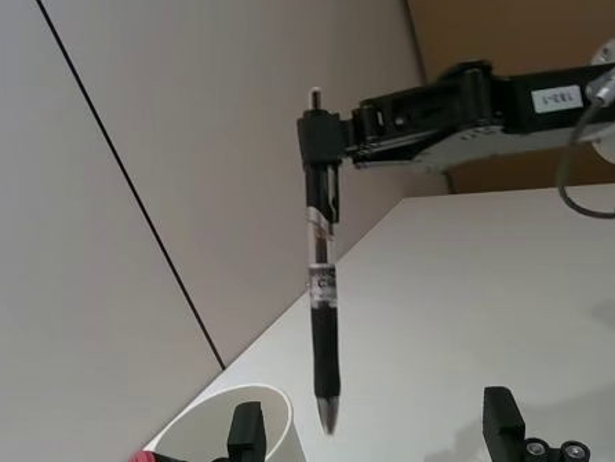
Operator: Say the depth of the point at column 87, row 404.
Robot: Depth: 19 in.
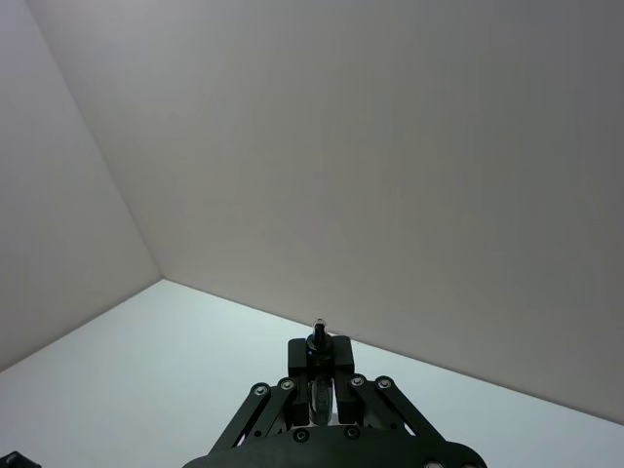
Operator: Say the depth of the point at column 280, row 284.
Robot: Depth: 24 in.
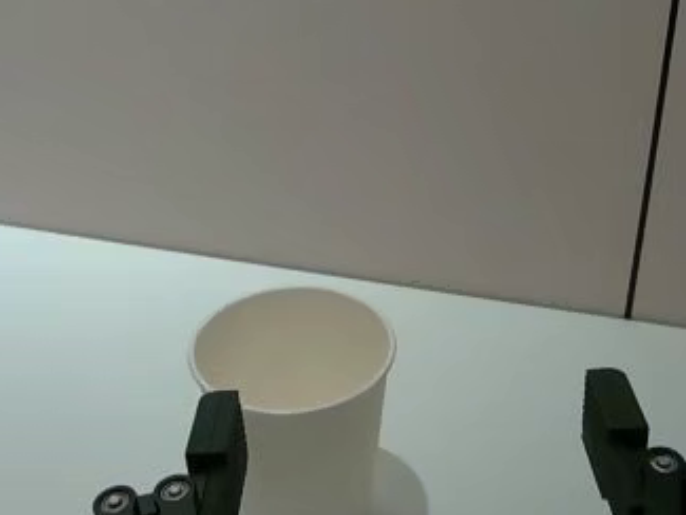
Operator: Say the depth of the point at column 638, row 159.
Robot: Depth: 20 in.
